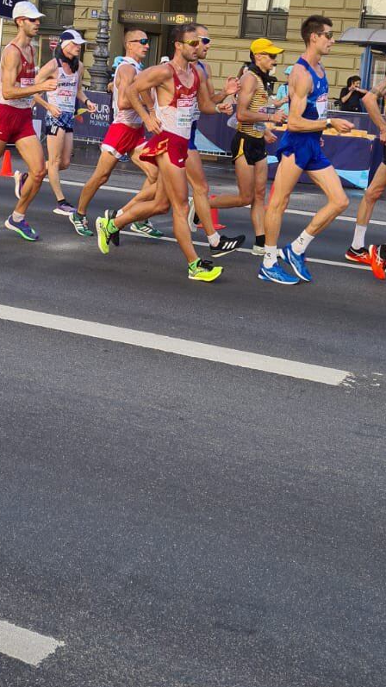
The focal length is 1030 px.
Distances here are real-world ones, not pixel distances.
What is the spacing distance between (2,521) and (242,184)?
6387 mm

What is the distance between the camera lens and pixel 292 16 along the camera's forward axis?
25519 mm

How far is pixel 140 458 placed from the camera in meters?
4.81

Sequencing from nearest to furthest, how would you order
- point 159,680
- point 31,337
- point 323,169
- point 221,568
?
point 159,680 < point 221,568 < point 31,337 < point 323,169

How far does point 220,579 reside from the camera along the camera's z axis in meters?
3.84

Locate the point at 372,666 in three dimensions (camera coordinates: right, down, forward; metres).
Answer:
(0.56, 1.01, 3.43)

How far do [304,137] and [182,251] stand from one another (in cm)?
163

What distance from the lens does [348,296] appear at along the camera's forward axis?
27.3ft

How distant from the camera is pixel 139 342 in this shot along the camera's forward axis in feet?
21.5

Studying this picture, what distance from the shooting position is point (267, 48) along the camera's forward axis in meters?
9.09

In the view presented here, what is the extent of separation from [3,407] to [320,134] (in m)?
4.15

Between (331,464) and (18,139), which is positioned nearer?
(331,464)

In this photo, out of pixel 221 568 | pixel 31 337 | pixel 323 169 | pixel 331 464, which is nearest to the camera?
pixel 221 568

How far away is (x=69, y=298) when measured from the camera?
756 cm

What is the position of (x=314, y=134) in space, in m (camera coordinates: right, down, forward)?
(1.02, -1.74, 8.50)

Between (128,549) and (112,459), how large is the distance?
82cm

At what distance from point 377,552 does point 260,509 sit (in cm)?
52

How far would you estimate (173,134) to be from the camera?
838 cm

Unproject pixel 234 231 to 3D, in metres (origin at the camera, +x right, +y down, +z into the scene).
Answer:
(0.46, -1.23, 11.22)

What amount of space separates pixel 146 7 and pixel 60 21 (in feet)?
9.59

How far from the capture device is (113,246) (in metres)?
9.59

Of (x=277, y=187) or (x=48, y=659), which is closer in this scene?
(x=48, y=659)

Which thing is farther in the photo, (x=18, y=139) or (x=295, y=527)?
(x=18, y=139)
